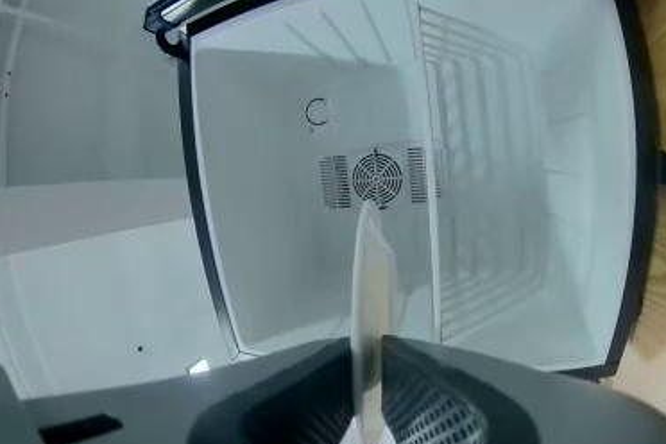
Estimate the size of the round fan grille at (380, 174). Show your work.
Real size ≈ 7.9 cm
Edge pixels: (359, 196), (395, 161)
Apparent size = √((395 − 359)² + (196 − 161)²) = 50 px
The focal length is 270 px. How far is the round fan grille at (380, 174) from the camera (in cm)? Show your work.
Distance = focal length × real size ÷ apparent size = 270 × 7.9 ÷ 50 = 42.7 cm
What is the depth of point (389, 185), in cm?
42.0
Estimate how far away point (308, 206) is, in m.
0.46
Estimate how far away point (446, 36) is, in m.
0.29
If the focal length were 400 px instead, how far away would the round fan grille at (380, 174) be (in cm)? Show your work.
Distance = focal length × real size ÷ apparent size = 400 × 7.9 ÷ 50 = 63.2 cm
